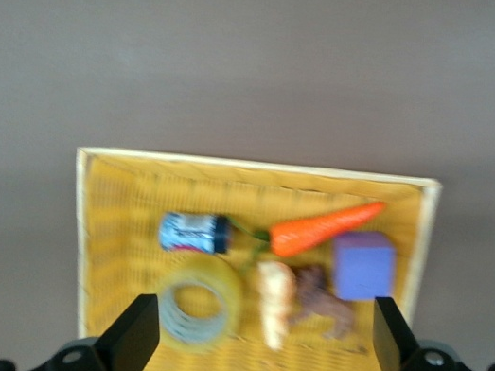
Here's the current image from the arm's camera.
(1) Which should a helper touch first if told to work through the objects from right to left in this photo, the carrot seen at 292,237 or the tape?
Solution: the carrot
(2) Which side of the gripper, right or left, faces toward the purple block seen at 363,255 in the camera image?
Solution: right
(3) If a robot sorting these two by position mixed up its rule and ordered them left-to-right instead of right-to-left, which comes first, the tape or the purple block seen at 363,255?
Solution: the tape
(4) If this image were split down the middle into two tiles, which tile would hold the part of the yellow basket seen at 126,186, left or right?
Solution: left
